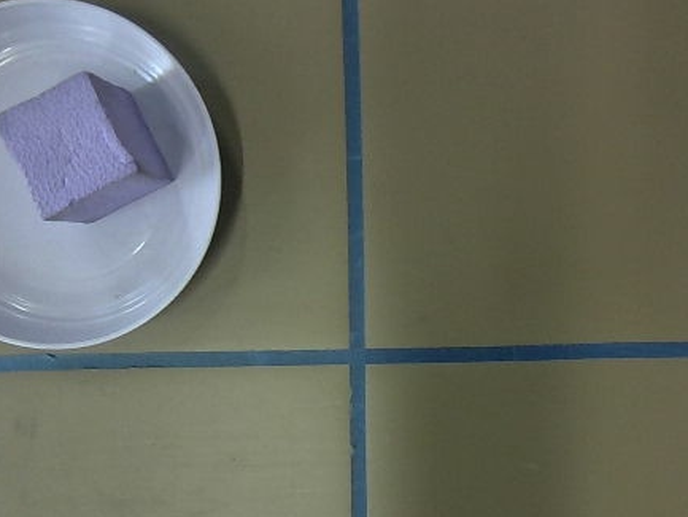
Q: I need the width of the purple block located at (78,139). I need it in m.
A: 0.072 m.
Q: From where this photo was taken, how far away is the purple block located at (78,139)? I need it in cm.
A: 38.0 cm.
